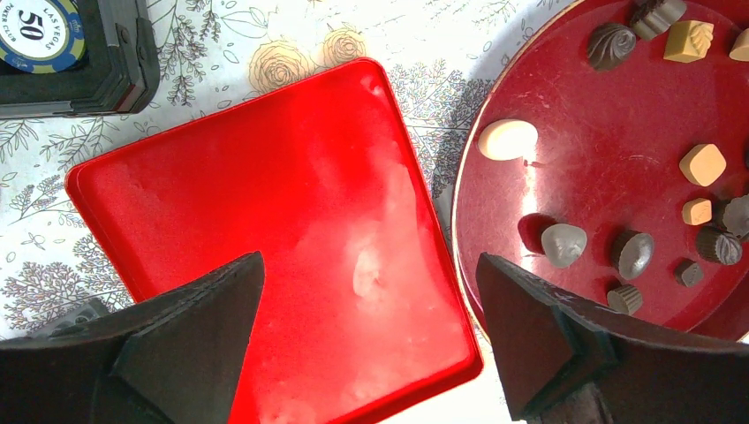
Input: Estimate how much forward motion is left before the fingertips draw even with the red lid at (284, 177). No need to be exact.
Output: 95 mm
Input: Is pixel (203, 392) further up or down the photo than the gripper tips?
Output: down
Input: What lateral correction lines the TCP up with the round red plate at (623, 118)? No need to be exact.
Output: 179 mm right
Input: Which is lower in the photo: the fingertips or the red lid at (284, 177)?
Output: the fingertips
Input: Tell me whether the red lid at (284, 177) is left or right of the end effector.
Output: left
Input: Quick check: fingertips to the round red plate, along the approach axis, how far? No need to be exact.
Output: 146 mm
